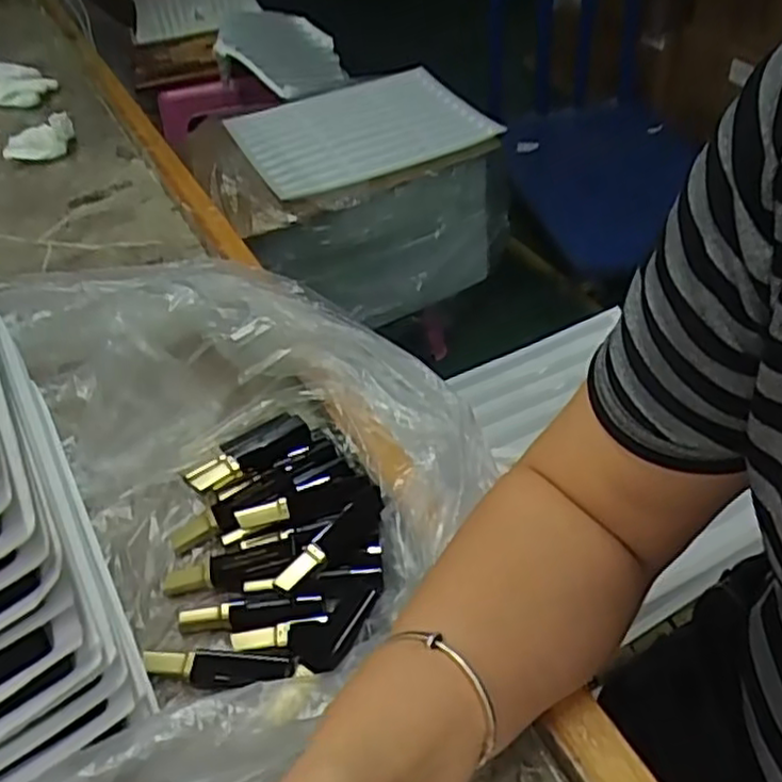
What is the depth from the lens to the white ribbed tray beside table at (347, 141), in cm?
130.7
